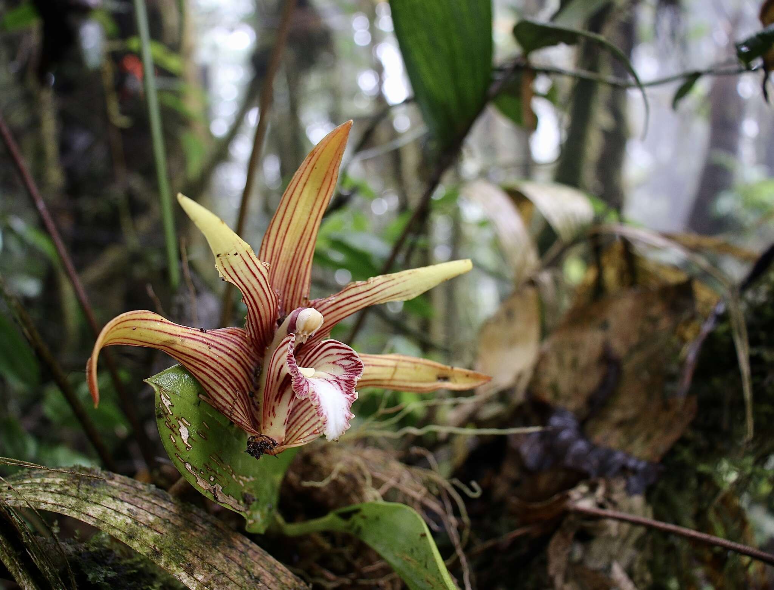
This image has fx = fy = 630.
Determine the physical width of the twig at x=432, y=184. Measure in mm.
approx. 5 mm

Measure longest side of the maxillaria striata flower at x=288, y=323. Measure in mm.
approx. 108 mm

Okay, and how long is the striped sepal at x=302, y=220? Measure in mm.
approx. 55 mm

